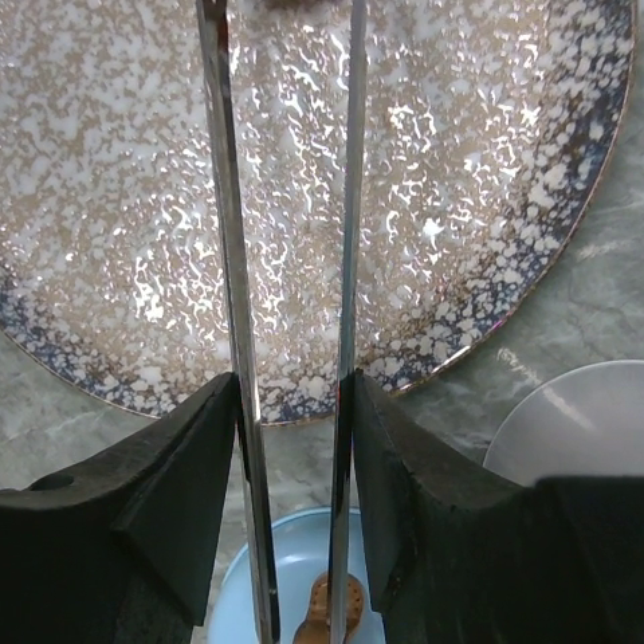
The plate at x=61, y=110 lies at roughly 22.1 cm from the camera.
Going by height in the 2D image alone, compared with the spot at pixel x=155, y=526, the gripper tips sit higher.
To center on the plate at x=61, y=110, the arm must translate left.
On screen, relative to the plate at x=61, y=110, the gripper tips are lower.
